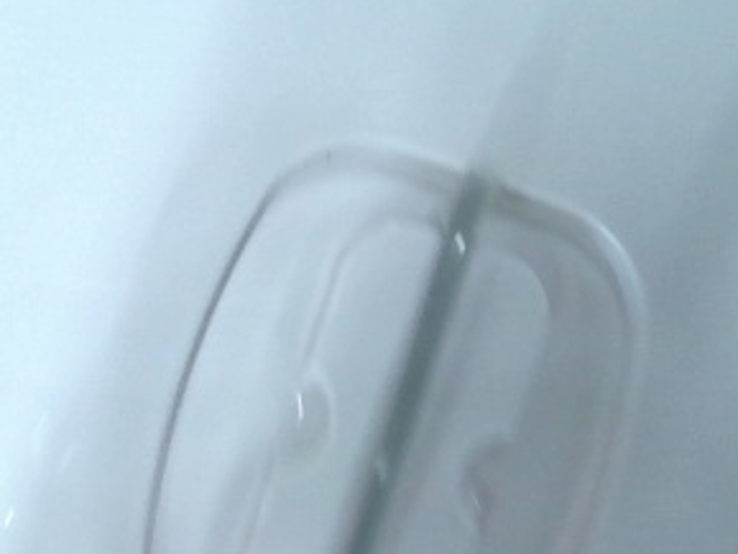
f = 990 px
In camera coordinates, the handle at (x=394, y=450) has a depth of 24.4 cm.
The estimated depth of the spot at (x=113, y=453) from the camera is 23.0 cm.
The lid at (x=14, y=402) appears at a camera distance of 22.5 cm.
The Euclidean distance from the handle at (x=394, y=450) to the spot at (x=284, y=419) measures 2.8 cm.
From the viewpoint of this photo, the spot at (x=131, y=539) is 22.9 cm away.
